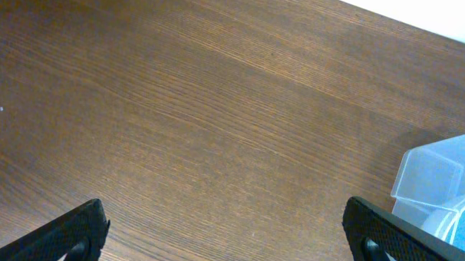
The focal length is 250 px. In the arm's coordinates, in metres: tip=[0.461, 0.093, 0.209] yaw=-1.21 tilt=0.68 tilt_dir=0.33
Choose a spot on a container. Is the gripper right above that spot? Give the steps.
Container: pixel (432, 188)
Spot straight below the gripper: (222, 190)
Offset right in the image ≈ 0.260 m
Offset up in the image ≈ 0.004 m
Image right, in the arm's axes = (cos(yaw), sin(yaw)) = (cos(-1.21), sin(-1.21)) = (0.353, -0.936)
Image up, in the arm's axes = (-sin(yaw), cos(yaw)) = (0.936, 0.353)
Move = offset right × image right + offset up × image up = 0.260 × (0.353, -0.936) + 0.004 × (0.936, 0.353) = (0.096, -0.242) m
New position = tip + move = (0.461, 0.093) + (0.096, -0.242) = (0.557, -0.149) m
Distance to move = √(0.096² + (-0.242)²) = 0.260 m
Lined up (within 0.02 m)? 0.260 ≥ 0.02, so no
